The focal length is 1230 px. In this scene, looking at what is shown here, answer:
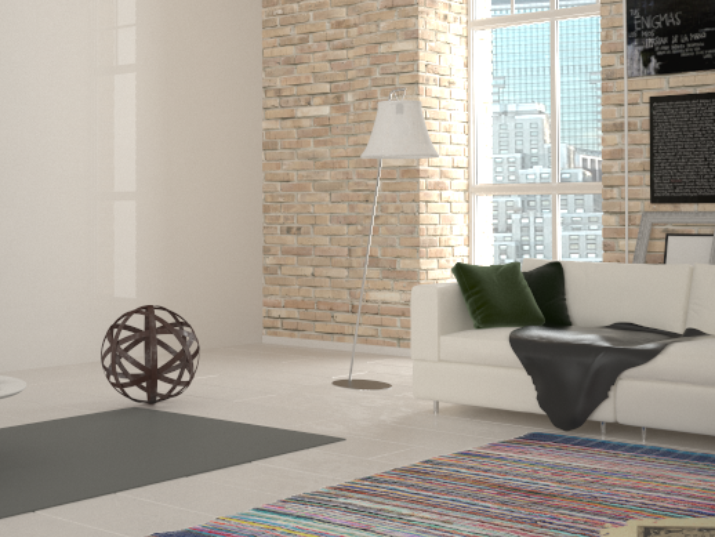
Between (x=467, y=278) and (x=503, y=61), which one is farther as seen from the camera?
(x=503, y=61)

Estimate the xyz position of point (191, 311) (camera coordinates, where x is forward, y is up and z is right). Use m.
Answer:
(9.44, -0.33, -1.28)

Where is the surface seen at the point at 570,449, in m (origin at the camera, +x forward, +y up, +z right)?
(5.64, -0.79, 0.93)

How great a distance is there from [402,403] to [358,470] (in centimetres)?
181

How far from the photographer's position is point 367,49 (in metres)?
9.33

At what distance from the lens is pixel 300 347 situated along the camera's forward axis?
9759 millimetres

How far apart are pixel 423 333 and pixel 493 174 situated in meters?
3.23

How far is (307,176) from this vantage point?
9745 millimetres

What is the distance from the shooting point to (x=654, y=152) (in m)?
7.96

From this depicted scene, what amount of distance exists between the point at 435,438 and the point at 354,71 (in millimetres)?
4238

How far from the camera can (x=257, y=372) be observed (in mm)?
8210

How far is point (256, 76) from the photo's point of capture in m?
9.95

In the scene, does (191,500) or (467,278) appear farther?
(467,278)

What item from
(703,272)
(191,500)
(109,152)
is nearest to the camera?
(191,500)

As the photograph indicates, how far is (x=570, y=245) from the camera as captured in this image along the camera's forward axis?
915 cm

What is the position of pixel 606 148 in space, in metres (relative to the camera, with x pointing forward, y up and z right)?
(8.18, 0.79, 1.61)

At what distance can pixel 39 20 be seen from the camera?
8194 millimetres

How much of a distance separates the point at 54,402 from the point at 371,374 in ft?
7.29

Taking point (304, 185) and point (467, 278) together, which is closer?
point (467, 278)

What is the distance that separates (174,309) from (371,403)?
2.84 meters

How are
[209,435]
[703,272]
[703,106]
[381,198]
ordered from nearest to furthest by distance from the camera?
[209,435], [703,272], [703,106], [381,198]

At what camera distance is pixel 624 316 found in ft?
21.9

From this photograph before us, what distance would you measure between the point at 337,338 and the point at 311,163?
139 centimetres
